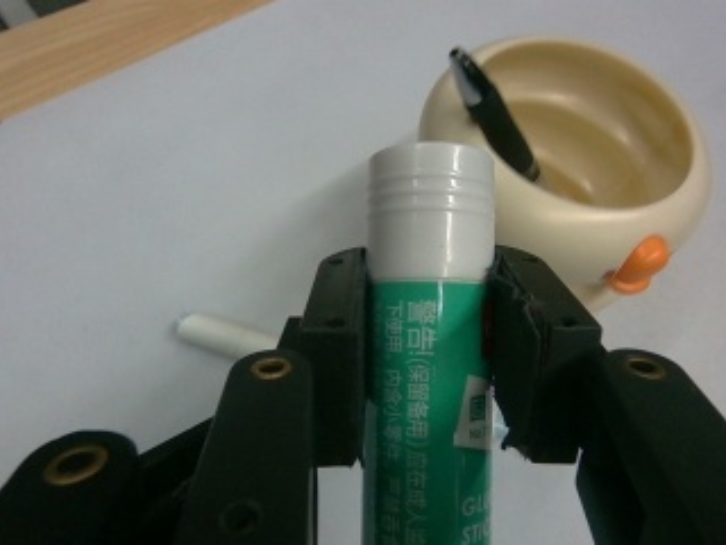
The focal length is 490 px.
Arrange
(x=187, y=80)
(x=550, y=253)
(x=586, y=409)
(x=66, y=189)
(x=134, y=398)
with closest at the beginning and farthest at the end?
1. (x=586, y=409)
2. (x=550, y=253)
3. (x=134, y=398)
4. (x=66, y=189)
5. (x=187, y=80)

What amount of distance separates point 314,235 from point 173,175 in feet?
0.27

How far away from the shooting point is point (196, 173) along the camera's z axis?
0.26m

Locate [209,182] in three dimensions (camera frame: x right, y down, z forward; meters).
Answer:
(-0.079, -0.046, 0.258)

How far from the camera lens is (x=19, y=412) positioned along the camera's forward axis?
199 mm

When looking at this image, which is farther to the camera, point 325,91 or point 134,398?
point 325,91

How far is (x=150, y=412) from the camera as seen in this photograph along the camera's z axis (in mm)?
203

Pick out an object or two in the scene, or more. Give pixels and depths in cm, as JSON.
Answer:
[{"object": "glue stick", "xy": [429, 330], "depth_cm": 8.3}]

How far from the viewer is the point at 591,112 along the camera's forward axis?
0.20m

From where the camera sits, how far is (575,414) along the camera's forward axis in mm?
70

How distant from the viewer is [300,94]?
29.4cm

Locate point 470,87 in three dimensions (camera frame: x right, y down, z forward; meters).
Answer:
(0.031, -0.054, 0.142)

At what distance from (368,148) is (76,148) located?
0.15 metres

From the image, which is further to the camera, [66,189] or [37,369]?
[66,189]

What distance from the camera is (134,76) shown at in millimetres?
291

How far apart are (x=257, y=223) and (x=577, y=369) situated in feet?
0.66

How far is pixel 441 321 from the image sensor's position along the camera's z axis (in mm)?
82

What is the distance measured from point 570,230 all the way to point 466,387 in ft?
0.27
